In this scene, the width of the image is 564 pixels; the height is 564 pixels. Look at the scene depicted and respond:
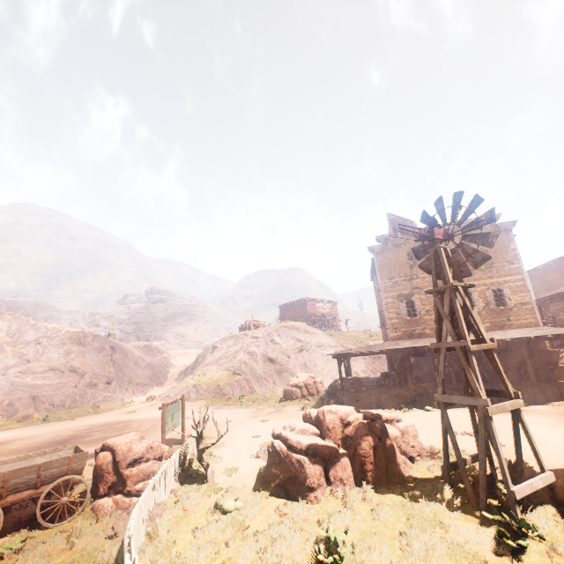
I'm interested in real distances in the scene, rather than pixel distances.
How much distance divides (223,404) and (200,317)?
49.7m

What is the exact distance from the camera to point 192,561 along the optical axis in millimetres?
5680

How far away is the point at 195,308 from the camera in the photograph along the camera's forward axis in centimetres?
7544

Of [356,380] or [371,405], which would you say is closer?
[371,405]

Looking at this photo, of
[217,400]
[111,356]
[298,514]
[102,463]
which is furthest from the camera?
[111,356]

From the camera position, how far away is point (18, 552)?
6469 mm

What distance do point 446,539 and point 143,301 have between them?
83.2 meters

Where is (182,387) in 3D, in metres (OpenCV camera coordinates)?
(-10.75, 11.42, 30.58)

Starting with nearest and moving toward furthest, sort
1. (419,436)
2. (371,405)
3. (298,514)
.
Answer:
1. (298,514)
2. (419,436)
3. (371,405)

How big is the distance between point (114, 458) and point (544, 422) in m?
17.2

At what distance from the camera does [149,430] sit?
18.1m

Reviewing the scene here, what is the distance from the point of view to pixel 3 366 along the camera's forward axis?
30.2m

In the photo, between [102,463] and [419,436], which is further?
[419,436]

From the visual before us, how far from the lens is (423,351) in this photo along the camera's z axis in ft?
63.7

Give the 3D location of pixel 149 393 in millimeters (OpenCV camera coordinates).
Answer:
(-17034, 14318, 36219)

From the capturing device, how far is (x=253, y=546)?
235 inches

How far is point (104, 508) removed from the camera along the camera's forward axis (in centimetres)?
785

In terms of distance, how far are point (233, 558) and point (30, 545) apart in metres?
5.14

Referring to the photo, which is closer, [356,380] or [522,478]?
[522,478]

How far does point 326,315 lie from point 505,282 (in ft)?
118

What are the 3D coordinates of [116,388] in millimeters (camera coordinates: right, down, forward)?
(-20087, 12909, 34281)

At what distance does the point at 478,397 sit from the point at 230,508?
270 inches

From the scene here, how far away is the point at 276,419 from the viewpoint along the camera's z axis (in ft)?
58.4
